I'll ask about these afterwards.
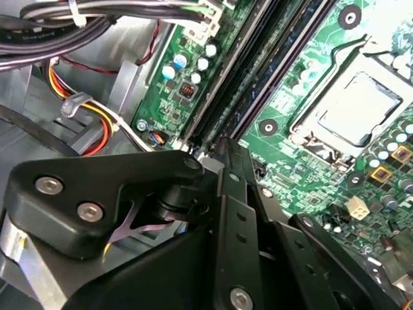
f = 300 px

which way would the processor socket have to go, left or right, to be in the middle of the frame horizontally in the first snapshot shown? Left
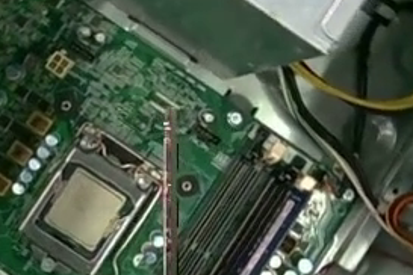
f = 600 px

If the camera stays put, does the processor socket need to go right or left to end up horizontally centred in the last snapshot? Right
